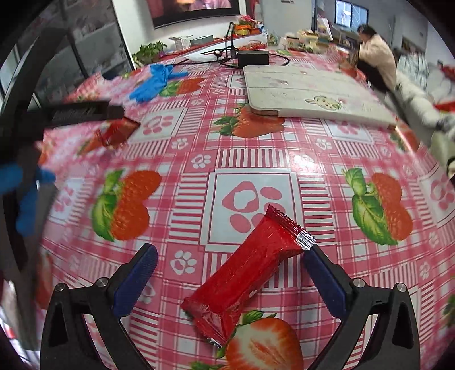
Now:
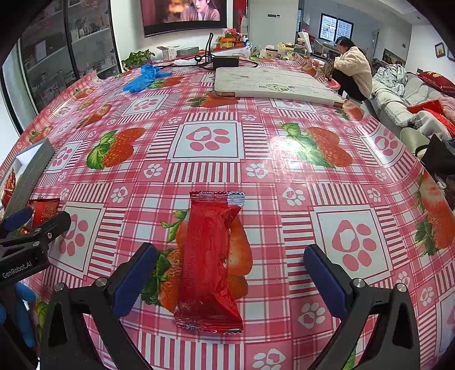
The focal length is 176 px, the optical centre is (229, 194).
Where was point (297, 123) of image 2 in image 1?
[360, 169]
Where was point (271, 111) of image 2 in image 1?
[328, 147]
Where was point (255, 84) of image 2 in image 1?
[300, 97]
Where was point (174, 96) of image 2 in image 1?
[194, 111]
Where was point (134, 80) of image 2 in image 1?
[143, 84]
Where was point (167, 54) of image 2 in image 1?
[180, 45]
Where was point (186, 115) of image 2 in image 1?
[216, 154]
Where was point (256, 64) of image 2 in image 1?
[287, 60]
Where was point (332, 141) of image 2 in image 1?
[395, 197]
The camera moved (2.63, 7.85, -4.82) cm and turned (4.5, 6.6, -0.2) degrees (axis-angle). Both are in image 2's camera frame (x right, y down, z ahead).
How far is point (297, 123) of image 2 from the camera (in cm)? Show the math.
Match in image 1: (360, 169)
Lens distortion: too large to triangulate
Estimated depth ≈ 20.2 cm
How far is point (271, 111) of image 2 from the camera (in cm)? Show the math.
Match in image 1: (328, 147)
Lens distortion: too large to triangulate
Estimated depth ≈ 22.0 cm
